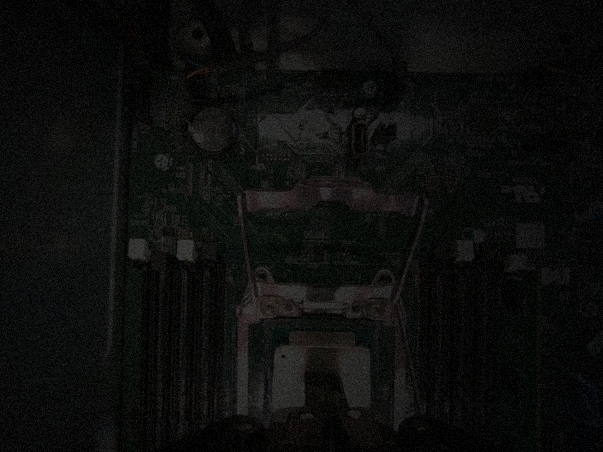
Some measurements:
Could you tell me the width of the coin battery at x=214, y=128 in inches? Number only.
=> 0.9
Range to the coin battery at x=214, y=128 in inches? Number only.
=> 6.5
